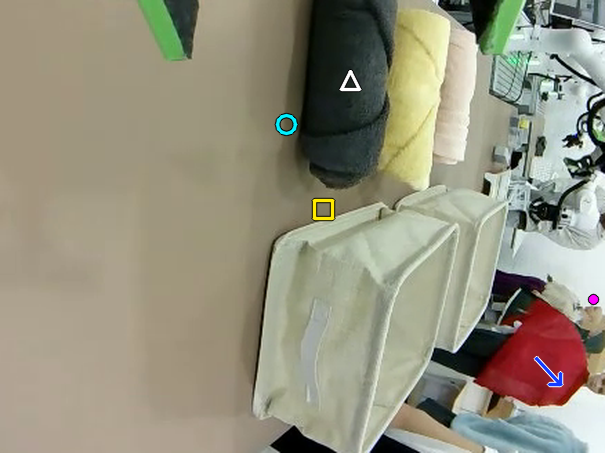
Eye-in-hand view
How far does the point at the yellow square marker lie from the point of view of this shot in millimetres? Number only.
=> 578
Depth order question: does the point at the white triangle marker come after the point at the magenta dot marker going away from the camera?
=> no
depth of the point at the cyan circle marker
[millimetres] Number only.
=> 470
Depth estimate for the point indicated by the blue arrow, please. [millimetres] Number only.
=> 2965
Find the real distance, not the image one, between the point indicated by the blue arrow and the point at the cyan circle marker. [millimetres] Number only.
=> 3259
